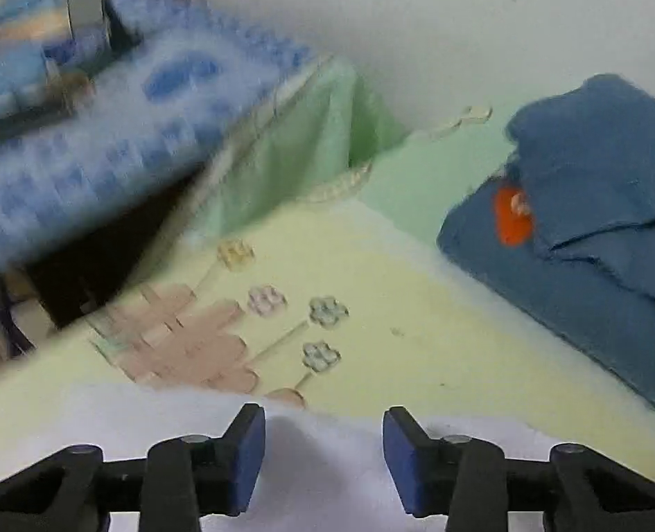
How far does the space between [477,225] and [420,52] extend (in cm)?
32.8

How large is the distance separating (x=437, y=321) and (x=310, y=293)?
73mm

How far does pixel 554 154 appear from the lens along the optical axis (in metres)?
0.24

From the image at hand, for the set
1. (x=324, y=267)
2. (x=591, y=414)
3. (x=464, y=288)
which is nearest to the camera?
(x=591, y=414)

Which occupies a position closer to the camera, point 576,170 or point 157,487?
point 157,487

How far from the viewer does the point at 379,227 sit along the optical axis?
30.5cm

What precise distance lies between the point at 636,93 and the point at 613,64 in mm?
163

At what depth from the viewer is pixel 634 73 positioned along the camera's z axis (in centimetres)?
35.1

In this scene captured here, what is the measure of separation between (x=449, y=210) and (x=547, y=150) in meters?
0.08

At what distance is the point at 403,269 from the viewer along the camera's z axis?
276 millimetres

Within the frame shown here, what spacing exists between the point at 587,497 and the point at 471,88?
19.48 inches

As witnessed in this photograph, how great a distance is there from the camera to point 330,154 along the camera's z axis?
474 mm

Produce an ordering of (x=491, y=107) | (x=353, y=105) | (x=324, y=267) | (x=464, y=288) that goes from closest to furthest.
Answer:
(x=464, y=288) → (x=324, y=267) → (x=491, y=107) → (x=353, y=105)

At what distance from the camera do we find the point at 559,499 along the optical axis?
70 millimetres

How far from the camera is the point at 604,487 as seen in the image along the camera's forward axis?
0.230ft

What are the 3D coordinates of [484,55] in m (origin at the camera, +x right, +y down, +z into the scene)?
(0.153, -0.207, 0.458)

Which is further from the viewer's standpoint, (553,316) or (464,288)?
(464,288)

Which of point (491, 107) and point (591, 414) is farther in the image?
point (491, 107)

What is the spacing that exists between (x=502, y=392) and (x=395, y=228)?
12.5 centimetres

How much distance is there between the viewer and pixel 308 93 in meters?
0.47

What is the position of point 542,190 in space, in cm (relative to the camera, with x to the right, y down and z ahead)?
(10.6, -3.8, 23.8)

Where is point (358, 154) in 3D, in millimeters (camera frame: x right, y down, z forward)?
(30, -109, 492)

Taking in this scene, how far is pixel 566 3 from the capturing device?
35.7 centimetres
